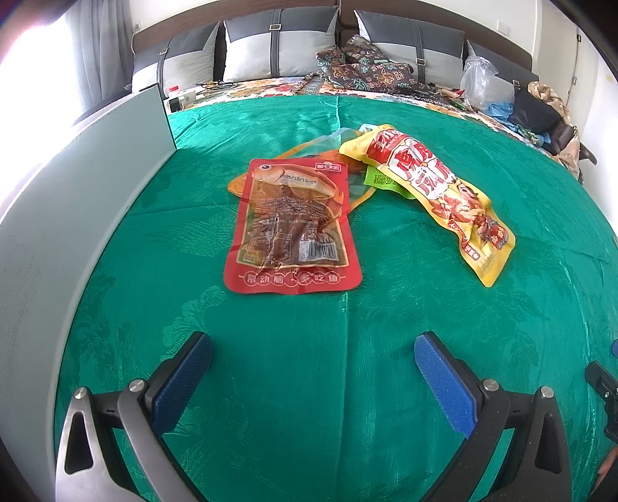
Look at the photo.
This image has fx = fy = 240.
<question>Which side of the yellow snack packet @ (437, 193), left or right from the camera's view, is farther from the red fish snack packet @ (292, 228) for a hand to reach in?</question>
<answer>right</answer>
<question>If sunlight bounced off a mirror at the red fish snack packet @ (292, 228) and landed on the yellow snack packet @ (437, 193), which way in the frame would the reflected light travel, right or left?</question>
<answer>right</answer>
